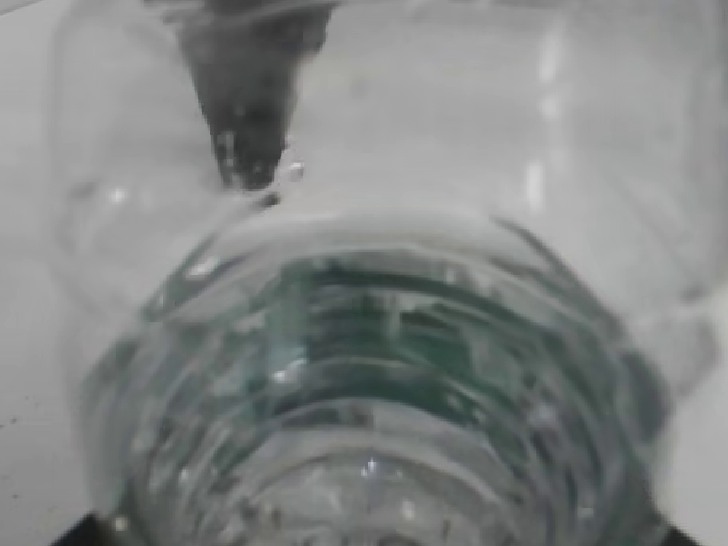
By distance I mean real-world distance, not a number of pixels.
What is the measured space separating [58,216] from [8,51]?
0.24 meters

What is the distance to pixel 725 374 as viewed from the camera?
225 millimetres

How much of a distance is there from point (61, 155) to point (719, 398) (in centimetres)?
29.3

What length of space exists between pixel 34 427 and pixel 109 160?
17.4cm

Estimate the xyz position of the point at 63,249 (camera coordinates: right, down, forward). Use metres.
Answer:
(-0.115, -0.009, 0.273)

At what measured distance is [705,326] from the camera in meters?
0.25

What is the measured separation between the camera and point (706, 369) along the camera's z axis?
228 millimetres

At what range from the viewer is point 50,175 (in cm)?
32.2

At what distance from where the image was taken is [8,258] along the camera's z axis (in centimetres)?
26.3

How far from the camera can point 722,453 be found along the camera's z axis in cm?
19.8

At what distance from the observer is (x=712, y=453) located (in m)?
0.20

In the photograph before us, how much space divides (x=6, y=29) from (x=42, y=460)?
1.391 feet

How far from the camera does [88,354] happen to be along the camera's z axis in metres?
0.22

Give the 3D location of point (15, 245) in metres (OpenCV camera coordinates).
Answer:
(-0.132, -0.011, 0.271)

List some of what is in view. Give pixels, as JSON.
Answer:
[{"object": "bottle", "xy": [379, 385]}]
